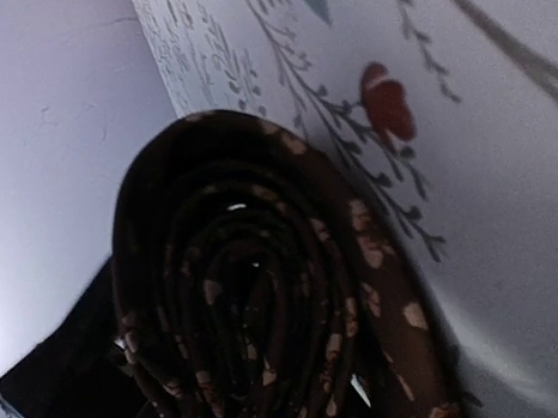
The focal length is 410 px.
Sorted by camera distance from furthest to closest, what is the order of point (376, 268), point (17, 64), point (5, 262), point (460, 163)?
1. point (5, 262)
2. point (17, 64)
3. point (376, 268)
4. point (460, 163)

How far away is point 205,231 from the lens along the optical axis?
0.301ft

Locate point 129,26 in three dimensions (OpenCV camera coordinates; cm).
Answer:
(-23.3, -28.6, 57.0)

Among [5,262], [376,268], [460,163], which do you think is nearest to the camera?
[460,163]

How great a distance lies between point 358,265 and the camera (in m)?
0.068

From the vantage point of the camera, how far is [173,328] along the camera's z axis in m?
0.084

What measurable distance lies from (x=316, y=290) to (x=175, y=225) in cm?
3.5

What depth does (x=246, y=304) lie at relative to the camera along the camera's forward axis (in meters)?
0.093

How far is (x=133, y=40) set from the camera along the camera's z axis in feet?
1.910

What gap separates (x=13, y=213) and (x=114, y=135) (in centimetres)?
24.0

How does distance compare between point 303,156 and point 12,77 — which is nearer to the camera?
point 303,156

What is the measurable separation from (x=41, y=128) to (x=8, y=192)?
135 mm

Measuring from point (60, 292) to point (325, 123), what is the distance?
0.831 meters

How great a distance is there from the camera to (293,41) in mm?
66

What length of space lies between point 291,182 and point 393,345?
36mm

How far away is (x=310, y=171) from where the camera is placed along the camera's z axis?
72mm

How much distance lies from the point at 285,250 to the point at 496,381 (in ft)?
0.164

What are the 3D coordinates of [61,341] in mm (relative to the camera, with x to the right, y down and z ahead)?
(-72, 46, 118)

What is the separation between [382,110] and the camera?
5.1cm

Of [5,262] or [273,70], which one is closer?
[273,70]

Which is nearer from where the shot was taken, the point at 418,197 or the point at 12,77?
the point at 418,197

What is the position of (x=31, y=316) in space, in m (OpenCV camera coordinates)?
(-0.519, 0.238, 0.738)

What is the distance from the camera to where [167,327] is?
8.4 cm
